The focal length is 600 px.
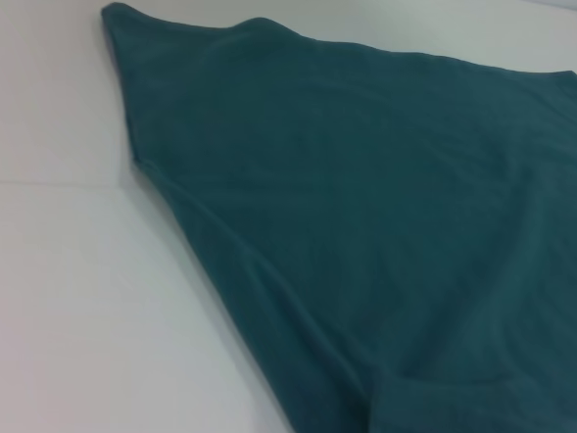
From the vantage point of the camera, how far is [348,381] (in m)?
0.264

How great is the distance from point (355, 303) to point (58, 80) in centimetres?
26.1

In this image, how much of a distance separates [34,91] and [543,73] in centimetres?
56.4

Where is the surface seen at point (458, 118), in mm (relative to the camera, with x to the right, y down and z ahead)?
(154, -89, 542)

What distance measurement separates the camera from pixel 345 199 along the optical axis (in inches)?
15.17

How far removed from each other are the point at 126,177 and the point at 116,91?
106mm

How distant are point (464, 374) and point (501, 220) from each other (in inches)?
6.26

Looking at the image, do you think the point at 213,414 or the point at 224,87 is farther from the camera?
the point at 224,87

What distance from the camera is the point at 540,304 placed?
34.8 centimetres

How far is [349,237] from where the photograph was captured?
0.353m

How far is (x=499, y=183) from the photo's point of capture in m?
0.458

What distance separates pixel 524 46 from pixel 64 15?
1.902 feet

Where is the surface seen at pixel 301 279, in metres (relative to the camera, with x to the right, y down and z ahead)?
(0.007, 0.033, 0.312)

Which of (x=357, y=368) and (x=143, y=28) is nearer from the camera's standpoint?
(x=357, y=368)

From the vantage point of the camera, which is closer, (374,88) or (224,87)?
(224,87)

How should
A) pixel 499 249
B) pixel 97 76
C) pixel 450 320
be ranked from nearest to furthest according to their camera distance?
pixel 450 320 → pixel 499 249 → pixel 97 76

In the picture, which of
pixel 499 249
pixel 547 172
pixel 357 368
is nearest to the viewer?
pixel 357 368

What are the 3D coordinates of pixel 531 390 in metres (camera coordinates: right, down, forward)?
(0.117, 0.084, 0.289)

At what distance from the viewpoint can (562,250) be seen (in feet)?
1.318

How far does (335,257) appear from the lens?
1.097 feet

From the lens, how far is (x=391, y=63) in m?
0.610

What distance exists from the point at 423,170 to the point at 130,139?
0.210 meters

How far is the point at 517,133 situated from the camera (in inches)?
21.51
